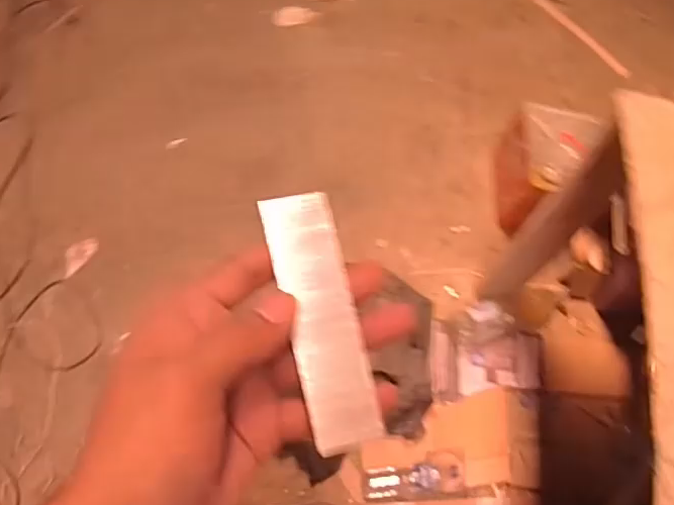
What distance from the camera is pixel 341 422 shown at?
9.81 inches

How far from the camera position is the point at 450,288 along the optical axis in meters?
1.432

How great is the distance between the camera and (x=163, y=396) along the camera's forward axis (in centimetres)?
21.1

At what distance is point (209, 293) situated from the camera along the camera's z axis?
0.259 meters

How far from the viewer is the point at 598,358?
4.649ft

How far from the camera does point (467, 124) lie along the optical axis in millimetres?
1623

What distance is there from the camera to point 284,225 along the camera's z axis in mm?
280

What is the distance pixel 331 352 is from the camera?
0.259m
